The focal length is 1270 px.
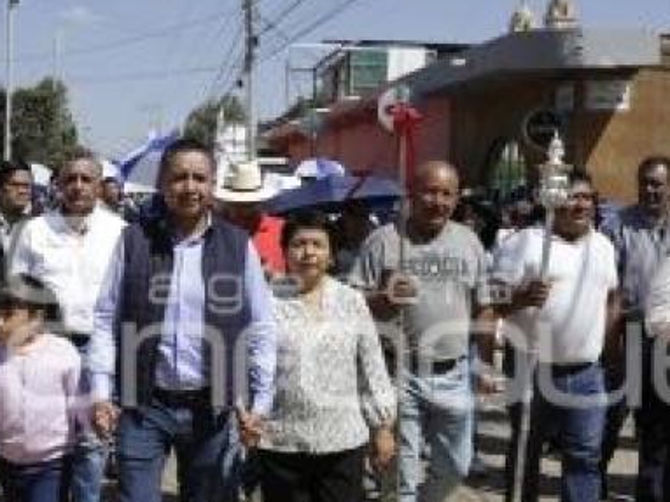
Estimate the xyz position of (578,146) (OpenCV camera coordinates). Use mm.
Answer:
(3635, -1570, 19797)

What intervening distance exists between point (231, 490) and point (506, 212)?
8.78m

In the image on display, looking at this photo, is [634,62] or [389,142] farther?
[389,142]

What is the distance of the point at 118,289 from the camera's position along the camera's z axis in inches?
185

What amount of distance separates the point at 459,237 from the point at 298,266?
1.17 meters

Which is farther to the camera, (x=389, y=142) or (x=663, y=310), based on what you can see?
(x=389, y=142)

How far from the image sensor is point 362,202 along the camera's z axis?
357 inches

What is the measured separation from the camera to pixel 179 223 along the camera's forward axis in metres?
4.72

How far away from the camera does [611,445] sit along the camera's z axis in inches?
304

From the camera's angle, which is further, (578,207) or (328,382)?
(578,207)

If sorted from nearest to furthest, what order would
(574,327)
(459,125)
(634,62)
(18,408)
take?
(18,408)
(574,327)
(634,62)
(459,125)

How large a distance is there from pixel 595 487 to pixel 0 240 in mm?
3997

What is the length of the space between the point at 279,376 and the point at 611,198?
15576 mm

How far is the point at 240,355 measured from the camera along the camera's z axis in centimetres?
475

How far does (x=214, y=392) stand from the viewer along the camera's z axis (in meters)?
4.74

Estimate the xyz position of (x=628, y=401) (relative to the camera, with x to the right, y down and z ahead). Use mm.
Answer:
(1678, 870, 7504)

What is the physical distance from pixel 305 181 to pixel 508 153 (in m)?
11.7

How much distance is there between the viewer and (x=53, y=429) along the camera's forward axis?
4556 mm

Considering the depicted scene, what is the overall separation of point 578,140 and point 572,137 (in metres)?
0.10

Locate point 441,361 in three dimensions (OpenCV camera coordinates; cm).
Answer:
(48, 50, 584)

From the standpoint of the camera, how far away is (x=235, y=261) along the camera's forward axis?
4718mm

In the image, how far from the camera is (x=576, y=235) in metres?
6.29

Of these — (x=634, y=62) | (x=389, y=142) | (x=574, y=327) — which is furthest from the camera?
(x=389, y=142)
